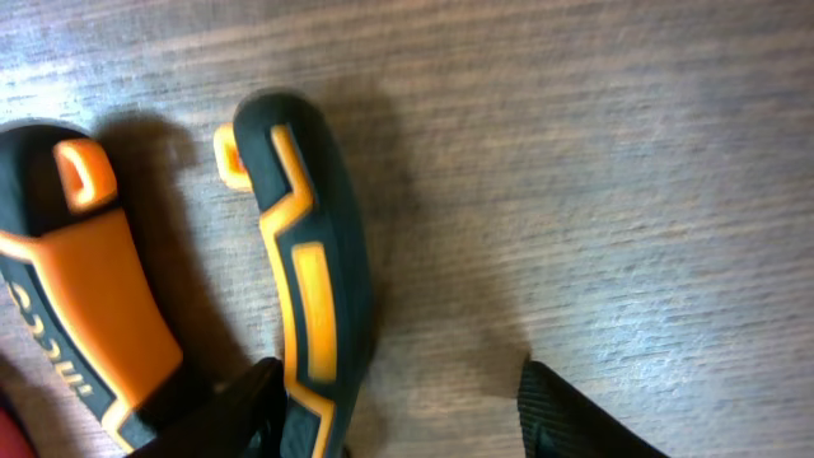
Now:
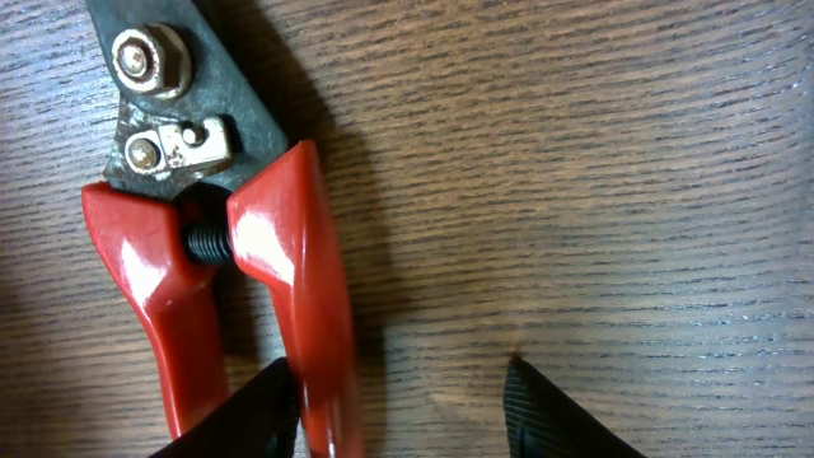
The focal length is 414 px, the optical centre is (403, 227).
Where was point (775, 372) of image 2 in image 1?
out of view
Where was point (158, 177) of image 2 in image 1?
out of view
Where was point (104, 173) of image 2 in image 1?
out of view
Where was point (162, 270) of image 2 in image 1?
out of view
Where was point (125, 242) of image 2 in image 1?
out of view
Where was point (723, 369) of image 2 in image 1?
out of view
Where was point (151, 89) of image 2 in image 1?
out of view
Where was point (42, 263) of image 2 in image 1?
out of view
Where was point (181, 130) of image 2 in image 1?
out of view
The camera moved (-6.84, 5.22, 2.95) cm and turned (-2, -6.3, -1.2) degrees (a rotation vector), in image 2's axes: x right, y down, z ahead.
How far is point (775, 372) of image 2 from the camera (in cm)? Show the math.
In image 1: out of view, so can't triangulate
Depth ≈ 8.7 cm
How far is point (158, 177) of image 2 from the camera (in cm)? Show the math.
In image 1: out of view, so can't triangulate
Depth ≈ 7.9 cm
